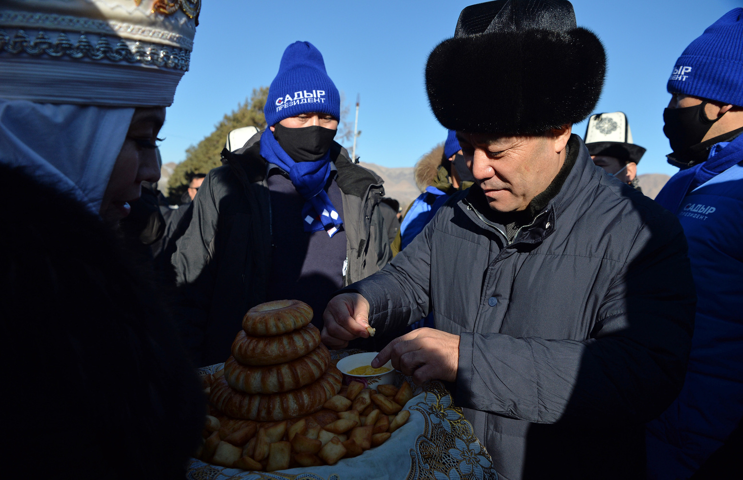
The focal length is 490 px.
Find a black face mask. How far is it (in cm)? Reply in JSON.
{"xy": [305, 141], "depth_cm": 159.7}
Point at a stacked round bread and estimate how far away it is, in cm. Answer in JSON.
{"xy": [276, 366], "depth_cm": 83.6}
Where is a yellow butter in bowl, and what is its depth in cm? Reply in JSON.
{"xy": [368, 370], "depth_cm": 95.1}
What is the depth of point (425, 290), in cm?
114.0
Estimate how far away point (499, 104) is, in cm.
90.8
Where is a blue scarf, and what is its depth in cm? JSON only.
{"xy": [306, 185], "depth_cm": 155.7}
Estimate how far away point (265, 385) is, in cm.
81.3
